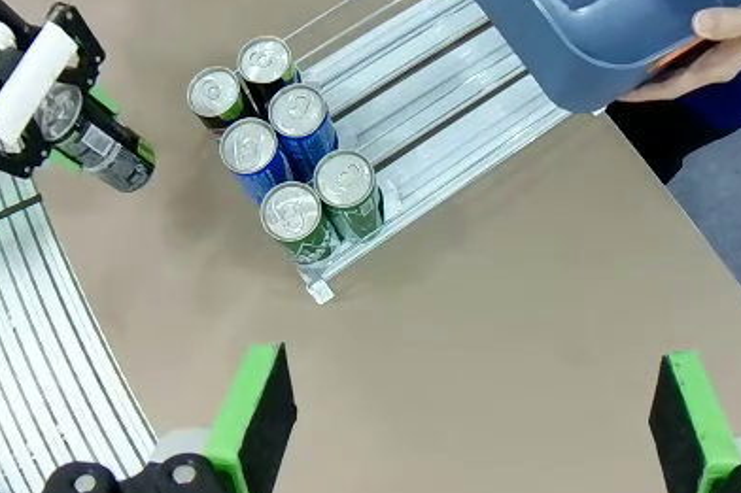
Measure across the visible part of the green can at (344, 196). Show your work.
Actual span: about 4.6 cm
Endpoints: (326, 206), (375, 181)
Span in the image = sqrt((375 - 326)^2 + (206 - 181)^2) = 55 px
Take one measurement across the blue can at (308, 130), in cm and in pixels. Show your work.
Actual span: about 5.0 cm
Endpoints: (278, 141), (331, 122)
Span in the image = sqrt((331 - 278)^2 + (141 - 122)^2) = 56 px
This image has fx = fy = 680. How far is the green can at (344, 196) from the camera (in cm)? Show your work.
Distance = focal length * actual span / span in the image = 680 * 4.6 / 55 = 56.9 cm
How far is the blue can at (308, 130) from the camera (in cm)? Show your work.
Distance = focal length * actual span / span in the image = 680 * 5.0 / 56 = 60.7 cm
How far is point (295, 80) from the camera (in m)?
0.64
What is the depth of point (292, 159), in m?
0.62
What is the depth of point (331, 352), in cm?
65.6
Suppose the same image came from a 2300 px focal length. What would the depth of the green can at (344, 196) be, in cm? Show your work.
Distance = focal length * actual span / span in the image = 2300 * 4.6 / 55 = 192.4 cm
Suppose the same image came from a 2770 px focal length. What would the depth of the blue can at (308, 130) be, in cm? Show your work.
Distance = focal length * actual span / span in the image = 2770 * 5.0 / 56 = 247.3 cm
